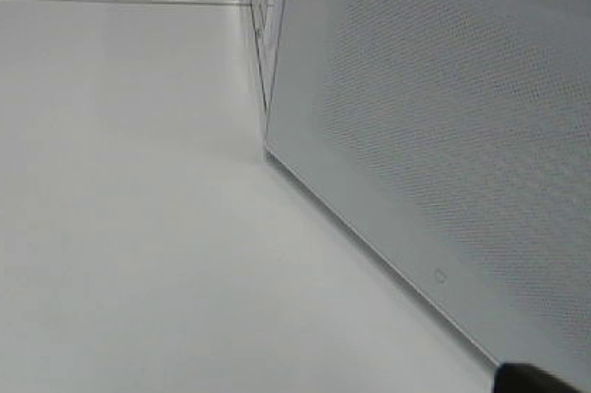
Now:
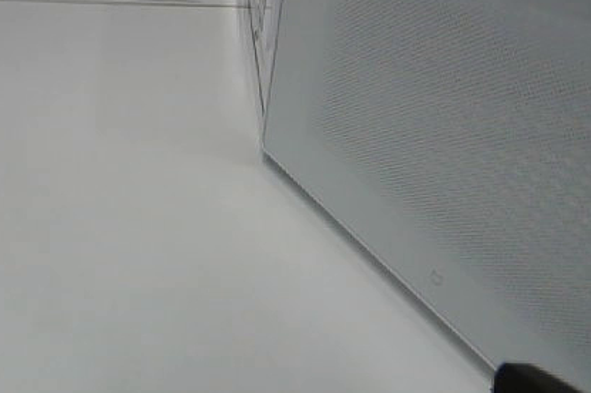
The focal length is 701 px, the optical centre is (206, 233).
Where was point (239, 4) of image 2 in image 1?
[241, 3]
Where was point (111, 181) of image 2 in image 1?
[114, 180]
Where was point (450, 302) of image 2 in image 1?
[454, 300]
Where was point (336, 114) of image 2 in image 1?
[339, 112]
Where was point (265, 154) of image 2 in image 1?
[268, 152]
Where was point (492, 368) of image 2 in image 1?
[495, 366]
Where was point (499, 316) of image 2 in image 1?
[502, 315]
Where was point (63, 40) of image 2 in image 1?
[65, 39]
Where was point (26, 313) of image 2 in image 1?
[29, 312]
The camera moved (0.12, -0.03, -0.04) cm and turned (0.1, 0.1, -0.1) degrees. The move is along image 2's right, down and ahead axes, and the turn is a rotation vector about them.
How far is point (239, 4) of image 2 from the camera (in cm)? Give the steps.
In image 1: (241, 3)
Lens distortion: small
With the camera's turn undone = (241, 3) rotated by (-0.1, -0.1, 0.1) degrees = (240, 4)
Shift in x = 240 − 239 = 1 px, too small to triangulate
Depth ≈ 68.1 cm
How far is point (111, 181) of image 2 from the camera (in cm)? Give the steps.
In image 1: (114, 180)
Lens distortion: small
With the camera's turn undone = (114, 180) rotated by (-0.1, -0.1, 0.1) degrees = (113, 181)
Shift in x = 113 − 111 = 2 px, too small to triangulate
Depth ≈ 51.1 cm
